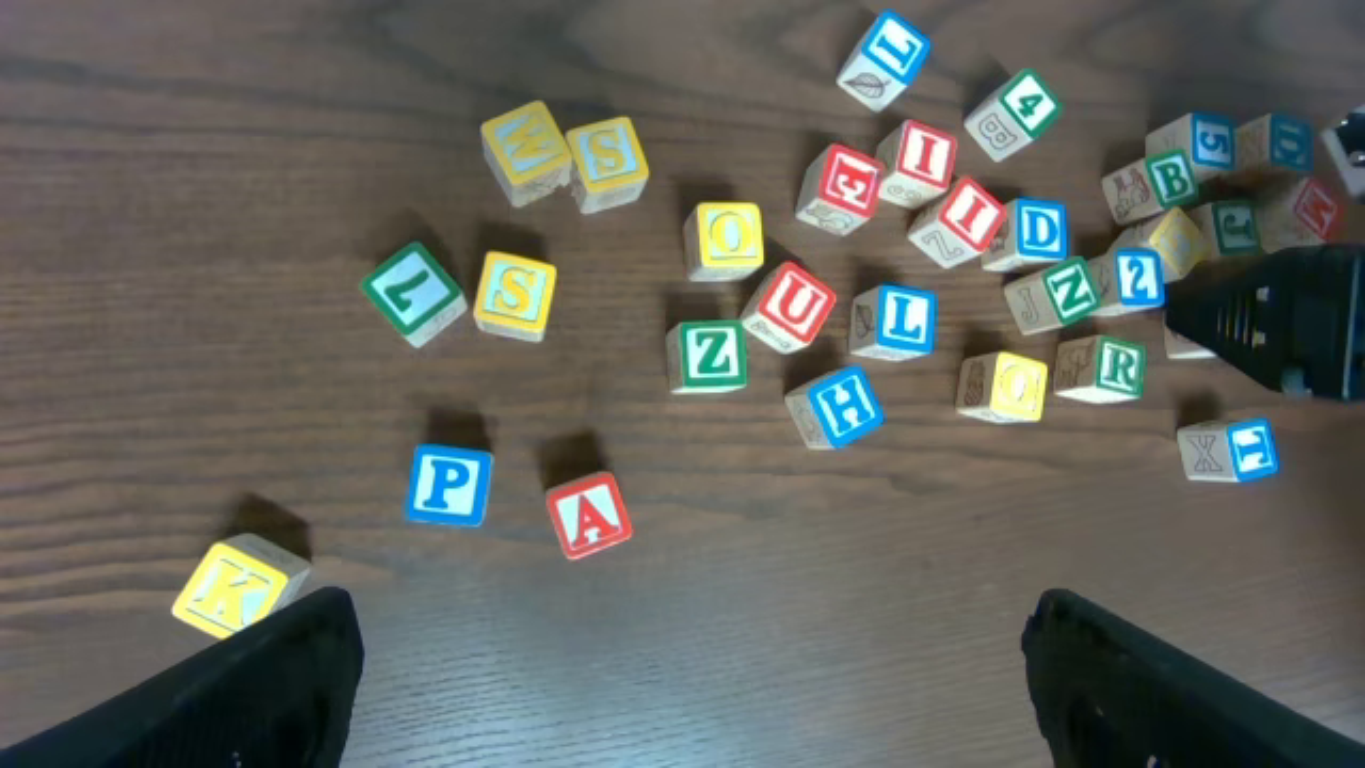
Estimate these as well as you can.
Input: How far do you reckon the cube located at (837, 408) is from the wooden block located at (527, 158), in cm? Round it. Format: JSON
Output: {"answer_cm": 18}
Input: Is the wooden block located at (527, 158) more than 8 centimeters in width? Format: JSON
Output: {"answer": false}
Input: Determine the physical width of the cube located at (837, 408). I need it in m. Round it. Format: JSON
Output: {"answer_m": 0.04}
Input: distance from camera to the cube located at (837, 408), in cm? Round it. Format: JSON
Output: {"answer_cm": 32}
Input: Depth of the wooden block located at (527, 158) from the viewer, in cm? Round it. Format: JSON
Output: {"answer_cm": 30}
